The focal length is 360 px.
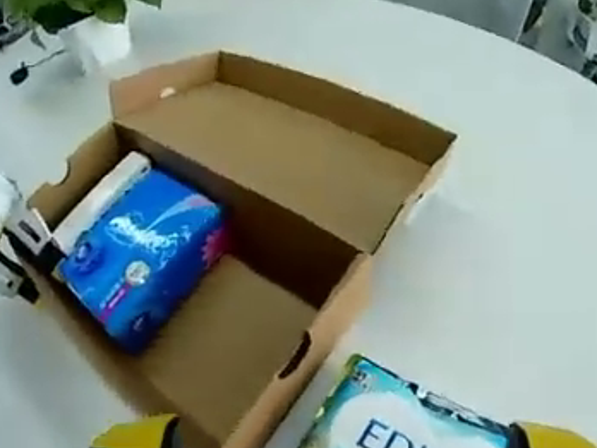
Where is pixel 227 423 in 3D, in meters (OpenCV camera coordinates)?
(-0.056, 0.146, 0.236)

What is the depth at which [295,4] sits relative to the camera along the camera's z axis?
29.70 inches

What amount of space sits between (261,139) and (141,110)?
0.474ft

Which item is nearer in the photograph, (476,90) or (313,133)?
(313,133)

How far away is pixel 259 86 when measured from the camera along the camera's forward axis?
1.277 feet

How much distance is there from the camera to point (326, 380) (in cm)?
25.7

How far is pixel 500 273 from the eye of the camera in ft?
0.98

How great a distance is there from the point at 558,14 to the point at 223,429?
275.3 cm

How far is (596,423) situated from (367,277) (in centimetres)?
25.6

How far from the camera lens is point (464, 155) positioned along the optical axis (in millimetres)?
399

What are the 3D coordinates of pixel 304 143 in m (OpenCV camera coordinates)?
(0.005, -0.072, 0.316)

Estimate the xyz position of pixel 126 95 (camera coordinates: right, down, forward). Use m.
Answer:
(-0.179, -0.136, 0.328)

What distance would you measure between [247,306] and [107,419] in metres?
0.16

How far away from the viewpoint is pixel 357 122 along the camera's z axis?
0.34 metres

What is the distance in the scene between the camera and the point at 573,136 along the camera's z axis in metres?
0.43

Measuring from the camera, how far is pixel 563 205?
0.35 m

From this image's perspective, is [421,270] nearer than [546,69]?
Yes

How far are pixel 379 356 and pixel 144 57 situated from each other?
696mm

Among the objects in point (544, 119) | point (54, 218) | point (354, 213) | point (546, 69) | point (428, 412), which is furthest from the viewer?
point (546, 69)

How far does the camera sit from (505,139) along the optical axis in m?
0.42

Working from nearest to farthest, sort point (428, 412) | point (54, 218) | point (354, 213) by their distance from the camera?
point (428, 412) < point (354, 213) < point (54, 218)

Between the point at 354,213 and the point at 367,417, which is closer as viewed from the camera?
the point at 367,417

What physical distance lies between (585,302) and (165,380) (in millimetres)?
400
